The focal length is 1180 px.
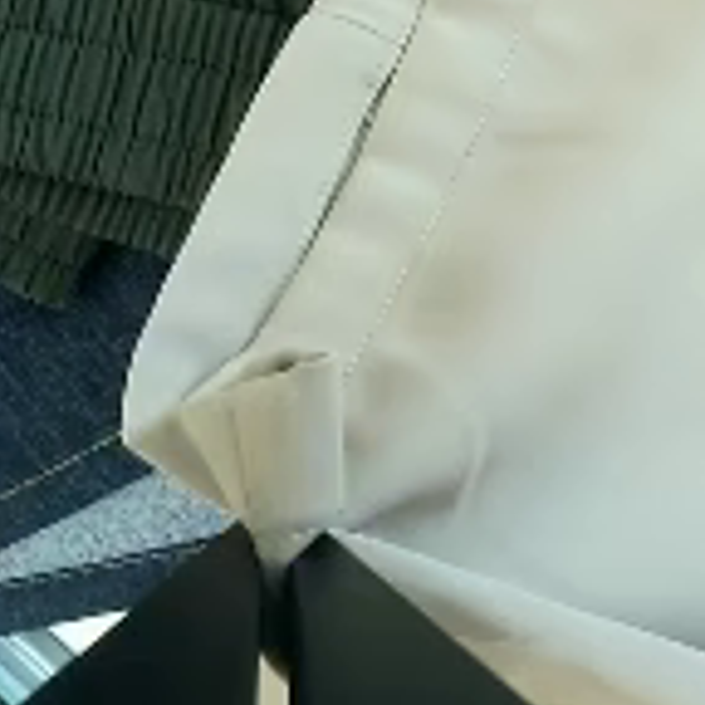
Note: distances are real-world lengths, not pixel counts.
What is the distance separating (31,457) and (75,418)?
0.018m

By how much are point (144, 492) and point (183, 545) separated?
1.9cm

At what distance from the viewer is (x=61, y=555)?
333 mm

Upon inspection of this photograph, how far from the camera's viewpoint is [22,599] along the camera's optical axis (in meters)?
0.338

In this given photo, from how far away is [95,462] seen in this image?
0.323 metres

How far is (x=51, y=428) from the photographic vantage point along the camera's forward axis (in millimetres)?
326

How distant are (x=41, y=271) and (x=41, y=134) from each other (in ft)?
0.231

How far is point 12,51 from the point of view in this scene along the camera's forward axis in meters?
0.252

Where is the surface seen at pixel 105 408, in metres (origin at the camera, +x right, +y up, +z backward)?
(-0.068, -0.016, -0.320)

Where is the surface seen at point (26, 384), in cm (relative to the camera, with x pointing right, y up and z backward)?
(-9.2, -0.9, -32.6)

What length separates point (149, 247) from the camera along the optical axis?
10.04 inches

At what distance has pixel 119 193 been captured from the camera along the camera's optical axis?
9.92 inches

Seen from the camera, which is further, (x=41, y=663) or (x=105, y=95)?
(x=41, y=663)

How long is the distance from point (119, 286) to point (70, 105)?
74mm

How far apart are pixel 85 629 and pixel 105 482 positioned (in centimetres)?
4.4

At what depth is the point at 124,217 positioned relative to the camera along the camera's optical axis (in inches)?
10.00

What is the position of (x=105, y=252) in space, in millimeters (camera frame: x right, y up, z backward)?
(-67, 27, -313)

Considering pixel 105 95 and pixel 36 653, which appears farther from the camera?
pixel 36 653

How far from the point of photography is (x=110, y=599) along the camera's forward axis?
1.093 ft

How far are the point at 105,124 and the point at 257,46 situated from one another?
3.7 centimetres
